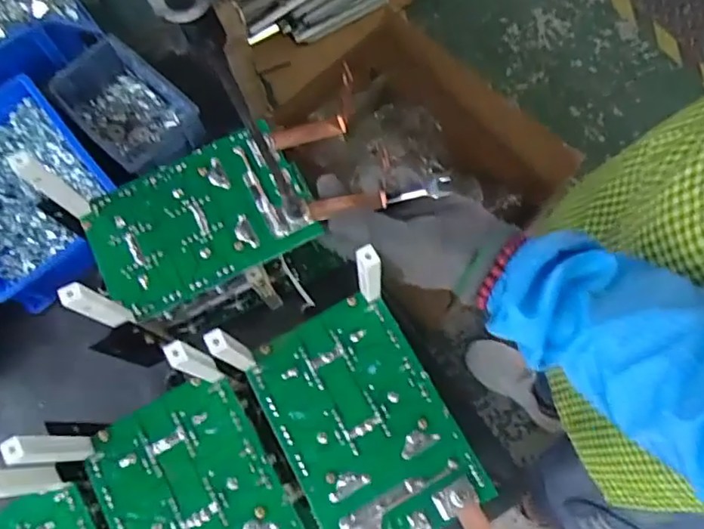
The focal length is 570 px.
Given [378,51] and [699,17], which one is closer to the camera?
[378,51]

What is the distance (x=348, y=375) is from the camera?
40.5cm

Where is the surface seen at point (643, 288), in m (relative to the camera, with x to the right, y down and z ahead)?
(0.186, 0.015, 0.363)

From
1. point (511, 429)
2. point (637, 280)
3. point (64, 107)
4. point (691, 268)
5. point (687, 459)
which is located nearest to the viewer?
point (687, 459)

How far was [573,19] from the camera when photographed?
1.48 meters

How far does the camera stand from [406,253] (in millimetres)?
418

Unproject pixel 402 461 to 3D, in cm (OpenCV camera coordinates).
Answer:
(3.5, 13.3, 38.6)

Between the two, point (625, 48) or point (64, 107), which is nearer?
point (64, 107)

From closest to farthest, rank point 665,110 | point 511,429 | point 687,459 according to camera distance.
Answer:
point 687,459 → point 511,429 → point 665,110

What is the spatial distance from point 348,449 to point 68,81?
47.4cm

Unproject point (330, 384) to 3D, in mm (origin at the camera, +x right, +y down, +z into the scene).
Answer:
(-15, 85, 405)

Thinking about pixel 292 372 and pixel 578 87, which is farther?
pixel 578 87

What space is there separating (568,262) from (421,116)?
89.7cm

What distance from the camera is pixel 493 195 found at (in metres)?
1.14

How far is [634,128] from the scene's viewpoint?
4.621 feet

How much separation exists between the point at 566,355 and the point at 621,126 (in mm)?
1236

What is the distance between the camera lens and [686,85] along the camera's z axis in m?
1.45

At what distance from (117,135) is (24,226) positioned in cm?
13.4

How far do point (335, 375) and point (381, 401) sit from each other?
0.122ft

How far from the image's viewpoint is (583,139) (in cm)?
141.4

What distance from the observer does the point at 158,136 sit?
0.61 m

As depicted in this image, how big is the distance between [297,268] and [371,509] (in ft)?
0.73

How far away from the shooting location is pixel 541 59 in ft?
4.88
